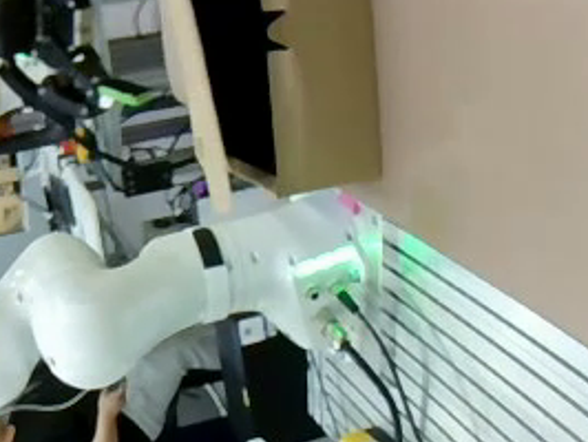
Prompt: Quick one: depth of the point at (478, 295)?
[a] 0.369m
[b] 0.762m
Response: b

Prompt: When you look at this picture and think about how far things are from the camera, which would you say is nearer, the point at (580, 116) or the point at (469, 310)?
[a] the point at (469, 310)
[b] the point at (580, 116)
Response: b

Prompt: Depth reading at the point at (575, 166)?
[a] 0.413m
[b] 0.657m
[c] 1.045m
[d] 0.260m
Response: a

Prompt: If I'm looking through this camera, how far away is the point at (584, 204)?
[a] 0.237m
[b] 0.413m
Response: b

Prompt: Where along the depth axis is the point at (270, 356), counting from the camera?
[a] 1.168m
[b] 4.967m
[c] 0.566m
[d] 2.408m
Response: d

